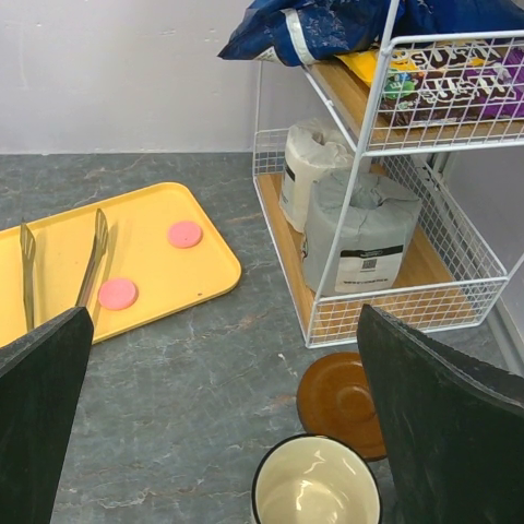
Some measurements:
Does steering the gripper right carry it toward the packet near (467, 87)? True or false?

True.

Does a move to the right take the gripper away from the pale mug near (314, 491)? True or false?

False.

Does 30 millimetres of forward motion undershoot the pale mug near (314, 491), in terms of where the gripper's fingertips end up? True or false?

False.

Which direction on screen, down or up, brings the pale mug near (314, 491) to the packet near (467, 87)?

Up.

